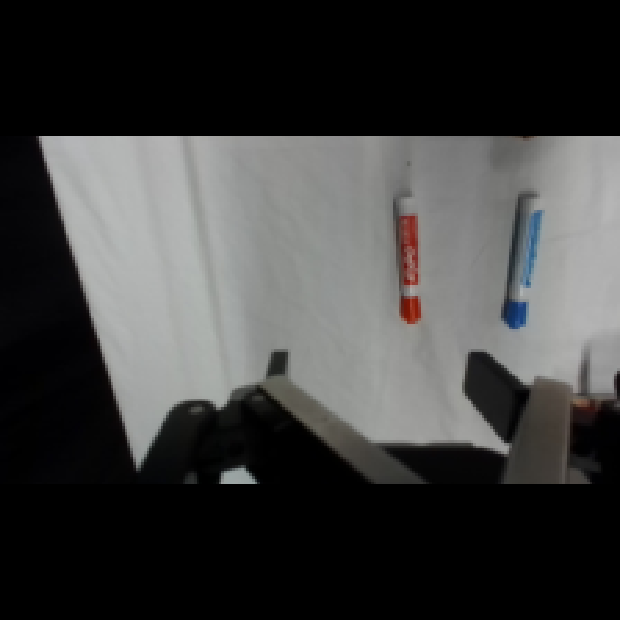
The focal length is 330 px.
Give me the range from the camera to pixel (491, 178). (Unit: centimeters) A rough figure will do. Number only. 30
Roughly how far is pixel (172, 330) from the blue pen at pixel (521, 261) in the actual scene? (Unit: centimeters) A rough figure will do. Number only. 36
